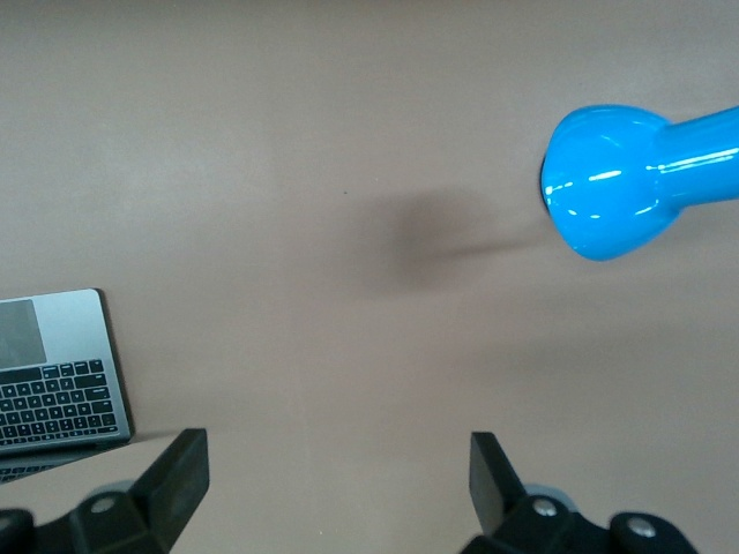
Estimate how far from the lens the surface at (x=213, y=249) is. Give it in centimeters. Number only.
56.1
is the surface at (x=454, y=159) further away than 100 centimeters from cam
no
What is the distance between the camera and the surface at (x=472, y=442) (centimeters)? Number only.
14.4
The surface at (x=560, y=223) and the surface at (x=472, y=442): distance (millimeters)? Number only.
221
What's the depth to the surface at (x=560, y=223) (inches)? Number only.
12.5
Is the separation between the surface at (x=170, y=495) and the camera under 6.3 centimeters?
no
